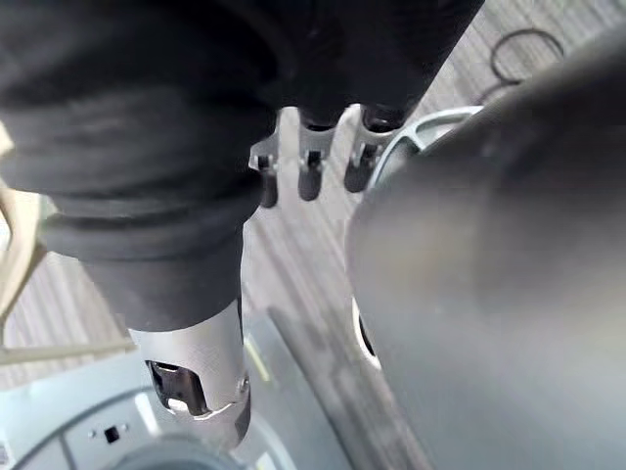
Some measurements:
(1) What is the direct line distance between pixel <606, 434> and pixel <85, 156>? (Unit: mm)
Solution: 136 mm
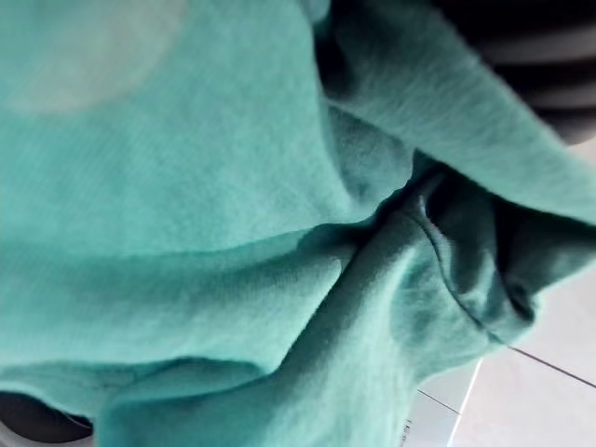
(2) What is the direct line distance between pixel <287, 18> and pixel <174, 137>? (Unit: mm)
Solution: 26 mm
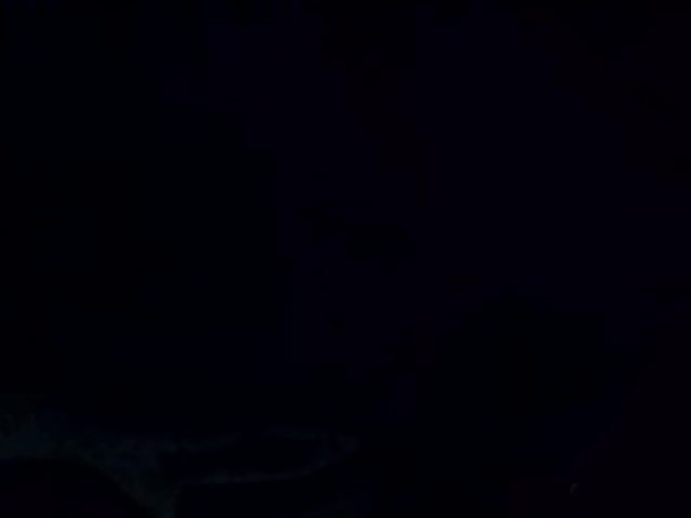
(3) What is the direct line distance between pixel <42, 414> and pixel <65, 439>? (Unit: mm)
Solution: 9 mm
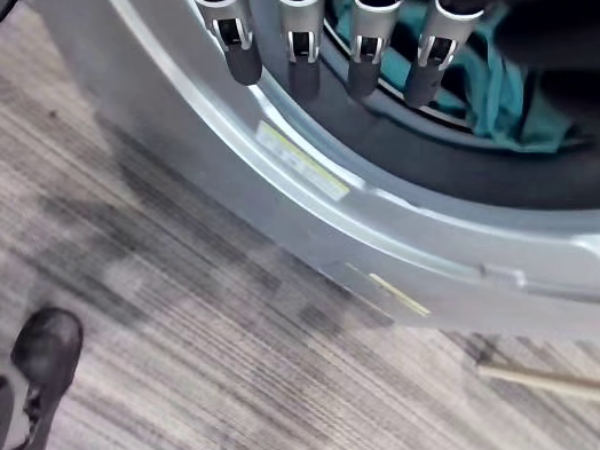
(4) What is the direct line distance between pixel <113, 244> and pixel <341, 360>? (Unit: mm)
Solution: 402 mm
